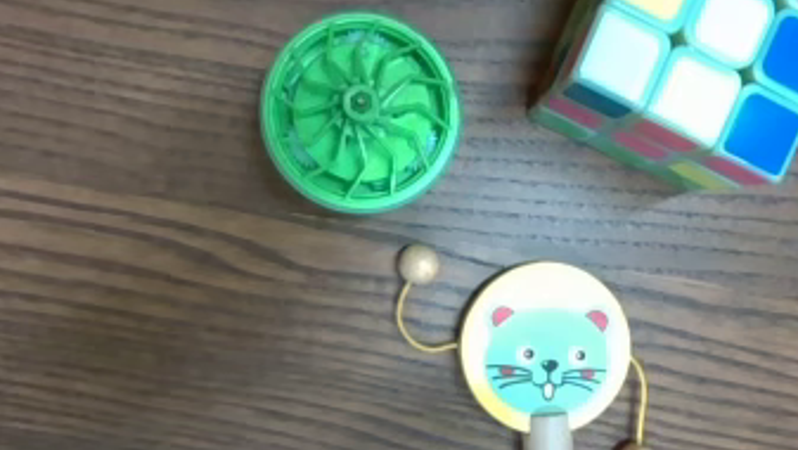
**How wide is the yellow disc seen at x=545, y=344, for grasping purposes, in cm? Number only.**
5

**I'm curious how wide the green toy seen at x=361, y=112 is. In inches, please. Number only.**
2

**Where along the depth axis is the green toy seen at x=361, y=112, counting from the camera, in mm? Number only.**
197

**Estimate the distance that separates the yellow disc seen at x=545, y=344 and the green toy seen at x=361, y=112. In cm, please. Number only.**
8

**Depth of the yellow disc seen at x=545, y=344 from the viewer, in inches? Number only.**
9

